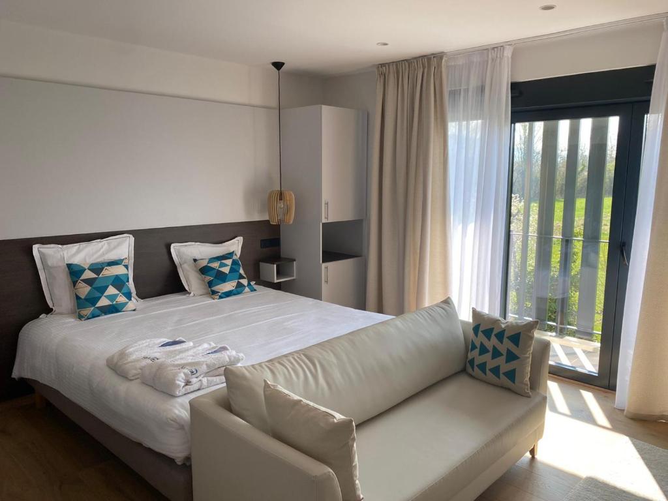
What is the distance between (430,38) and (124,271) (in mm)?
2739

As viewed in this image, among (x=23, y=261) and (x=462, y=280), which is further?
(x=462, y=280)

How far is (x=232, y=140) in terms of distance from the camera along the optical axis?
4.48 metres

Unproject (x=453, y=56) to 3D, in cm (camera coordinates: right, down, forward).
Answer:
(95, -156, 414)

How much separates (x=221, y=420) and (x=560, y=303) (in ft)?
9.81

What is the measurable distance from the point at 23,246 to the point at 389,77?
3118mm

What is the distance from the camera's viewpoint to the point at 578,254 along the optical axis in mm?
3826

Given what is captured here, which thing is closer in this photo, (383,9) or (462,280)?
(383,9)

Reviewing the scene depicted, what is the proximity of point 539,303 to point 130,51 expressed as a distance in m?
3.64

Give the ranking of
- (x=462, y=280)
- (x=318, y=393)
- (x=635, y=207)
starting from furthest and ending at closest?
(x=462, y=280)
(x=635, y=207)
(x=318, y=393)

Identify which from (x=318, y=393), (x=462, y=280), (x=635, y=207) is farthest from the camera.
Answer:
(x=462, y=280)

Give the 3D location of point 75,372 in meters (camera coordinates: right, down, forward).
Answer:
(-1.38, 0.65, 2.76)

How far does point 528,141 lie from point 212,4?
2500 millimetres

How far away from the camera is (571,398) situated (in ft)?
11.9

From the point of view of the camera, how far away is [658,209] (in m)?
3.16

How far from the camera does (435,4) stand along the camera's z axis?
2934mm

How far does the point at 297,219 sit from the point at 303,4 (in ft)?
7.18

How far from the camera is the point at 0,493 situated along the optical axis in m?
2.52

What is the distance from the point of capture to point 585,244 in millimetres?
3783

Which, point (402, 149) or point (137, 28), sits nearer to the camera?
point (137, 28)

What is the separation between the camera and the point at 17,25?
128 inches

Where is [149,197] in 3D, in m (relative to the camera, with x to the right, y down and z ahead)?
(-1.43, -0.41, 4.00)

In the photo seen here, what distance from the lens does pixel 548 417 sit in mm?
3357
